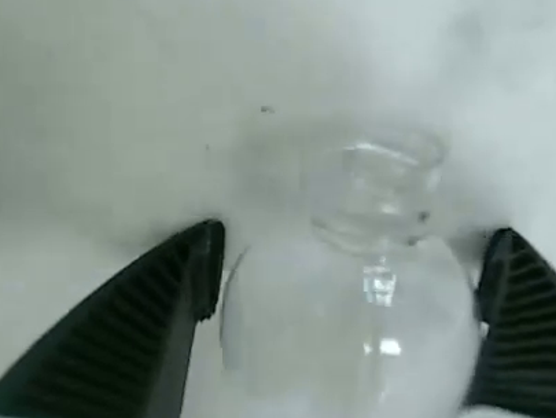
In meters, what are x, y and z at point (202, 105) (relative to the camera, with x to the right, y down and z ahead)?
(-0.015, -0.020, 0.120)

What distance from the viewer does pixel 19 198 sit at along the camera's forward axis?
13.0cm

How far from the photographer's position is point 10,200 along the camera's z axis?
0.130 m

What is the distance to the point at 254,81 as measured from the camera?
118 mm

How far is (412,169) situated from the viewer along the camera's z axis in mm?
126

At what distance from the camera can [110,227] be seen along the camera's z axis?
0.133 metres

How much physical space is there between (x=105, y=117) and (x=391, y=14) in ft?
0.192

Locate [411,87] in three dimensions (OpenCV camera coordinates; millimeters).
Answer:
(26, -24, 119)

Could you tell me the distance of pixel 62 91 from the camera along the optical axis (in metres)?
0.119

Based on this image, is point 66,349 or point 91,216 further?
point 91,216

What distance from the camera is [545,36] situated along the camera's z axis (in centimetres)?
11.4

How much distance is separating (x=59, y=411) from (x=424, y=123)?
82mm

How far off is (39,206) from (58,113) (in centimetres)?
2.2

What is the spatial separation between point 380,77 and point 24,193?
7.7cm

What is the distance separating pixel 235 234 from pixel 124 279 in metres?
0.032

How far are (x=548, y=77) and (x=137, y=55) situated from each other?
78mm

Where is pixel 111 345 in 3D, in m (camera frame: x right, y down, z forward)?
(-0.026, 0.021, 0.098)

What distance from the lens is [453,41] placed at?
0.375 ft

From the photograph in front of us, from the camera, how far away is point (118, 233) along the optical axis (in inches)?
5.27
